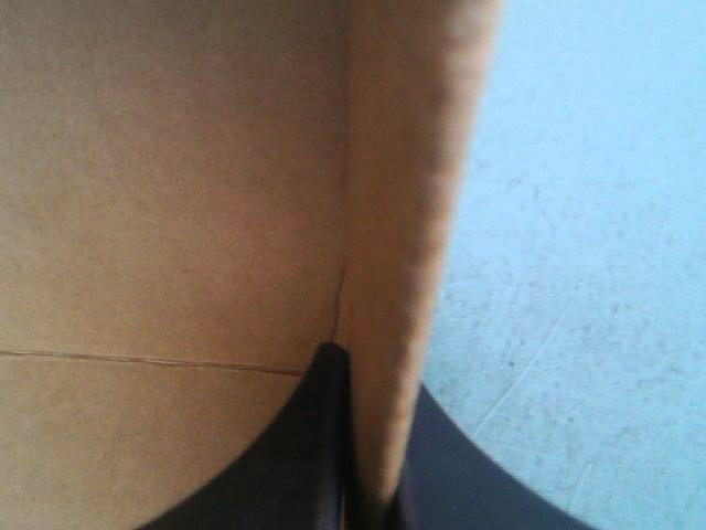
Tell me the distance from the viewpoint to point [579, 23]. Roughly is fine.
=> That's 24 cm.
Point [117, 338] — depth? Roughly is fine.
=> Depth: 20 cm.
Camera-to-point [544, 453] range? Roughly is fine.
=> Estimated at 22 cm.
